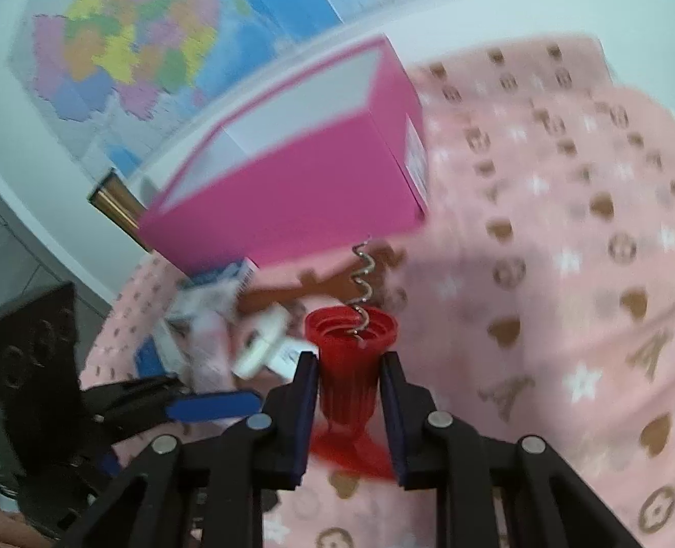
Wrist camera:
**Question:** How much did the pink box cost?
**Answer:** Can't tell from the photo

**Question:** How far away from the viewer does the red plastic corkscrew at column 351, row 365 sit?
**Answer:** approximately 10.7 cm

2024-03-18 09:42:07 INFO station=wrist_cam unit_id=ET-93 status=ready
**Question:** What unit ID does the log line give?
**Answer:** The log line gives the unit ID as ET-93.

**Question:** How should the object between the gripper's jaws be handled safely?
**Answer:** Hold it by its plastic body and keep clear of the sharp metal tip.

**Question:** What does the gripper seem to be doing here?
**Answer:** Gripping or picking up a corkscrew

